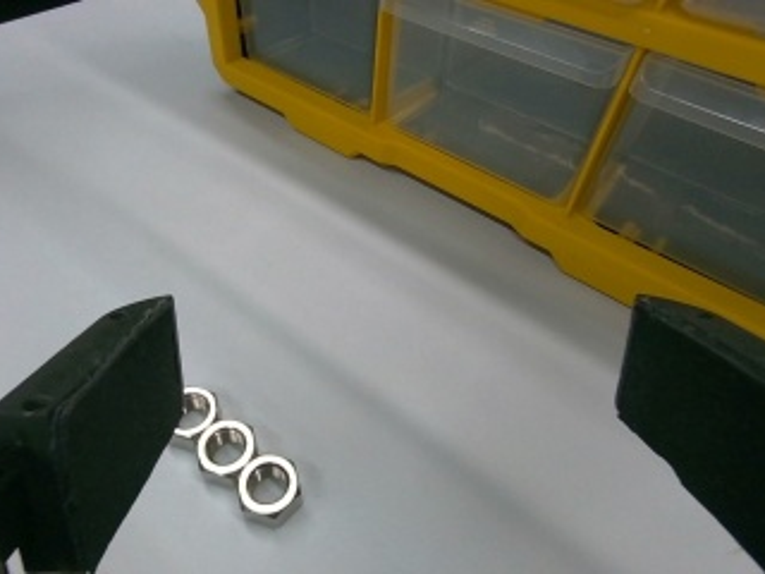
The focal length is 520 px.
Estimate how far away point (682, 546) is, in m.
0.175
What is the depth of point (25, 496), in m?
0.061
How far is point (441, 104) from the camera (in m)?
0.271
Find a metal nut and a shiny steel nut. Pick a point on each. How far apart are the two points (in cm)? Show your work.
Metal nut: pixel (197, 398), depth ≈ 20.2 cm
Shiny steel nut: pixel (271, 467), depth ≈ 18.4 cm
Offset across the image ≈ 3.8 cm
Depth offset = 20.2 - 18.4 = 1.8 cm
Distance = √(offset across the image² + depth offset²) = √(3.8² + 1.8²) = 4.2 cm
